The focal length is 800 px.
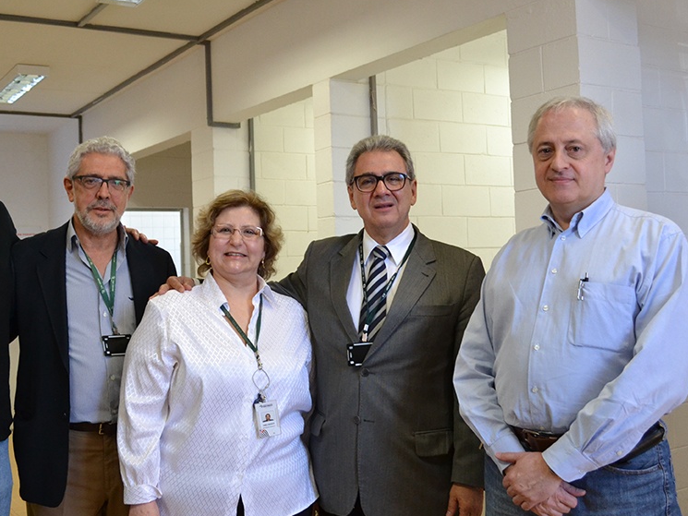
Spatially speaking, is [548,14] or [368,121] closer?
[548,14]

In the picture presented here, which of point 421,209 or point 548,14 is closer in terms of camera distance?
point 548,14

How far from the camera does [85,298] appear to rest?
2365 mm

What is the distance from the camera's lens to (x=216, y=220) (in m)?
2.27

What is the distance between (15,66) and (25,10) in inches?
57.8

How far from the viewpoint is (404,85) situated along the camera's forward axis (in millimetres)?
5271

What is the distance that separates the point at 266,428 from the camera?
82.7 inches

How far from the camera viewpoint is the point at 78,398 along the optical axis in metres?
2.31

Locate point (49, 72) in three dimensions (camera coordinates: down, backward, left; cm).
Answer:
(-165, -695, 262)

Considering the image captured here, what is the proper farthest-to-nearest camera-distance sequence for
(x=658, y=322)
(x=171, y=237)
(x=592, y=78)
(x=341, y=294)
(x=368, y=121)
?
(x=171, y=237) → (x=368, y=121) → (x=592, y=78) → (x=341, y=294) → (x=658, y=322)

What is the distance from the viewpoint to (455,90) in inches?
220

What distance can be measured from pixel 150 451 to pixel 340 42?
10.8 ft

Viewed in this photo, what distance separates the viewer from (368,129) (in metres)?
5.05

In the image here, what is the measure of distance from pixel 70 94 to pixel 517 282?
6.92 meters

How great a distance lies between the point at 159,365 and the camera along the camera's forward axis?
2089 millimetres

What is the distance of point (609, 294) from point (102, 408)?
1.45 m

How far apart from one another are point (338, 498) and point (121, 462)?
60cm

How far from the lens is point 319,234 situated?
16.6 feet

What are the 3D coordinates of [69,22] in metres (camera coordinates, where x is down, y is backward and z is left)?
(-1.71, -5.67, 1.99)

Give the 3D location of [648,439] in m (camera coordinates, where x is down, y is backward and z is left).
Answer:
(0.40, -1.81, -0.68)

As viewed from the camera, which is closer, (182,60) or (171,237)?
(182,60)

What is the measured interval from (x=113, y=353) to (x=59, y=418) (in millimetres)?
238

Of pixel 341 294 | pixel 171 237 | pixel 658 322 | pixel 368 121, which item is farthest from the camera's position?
pixel 171 237
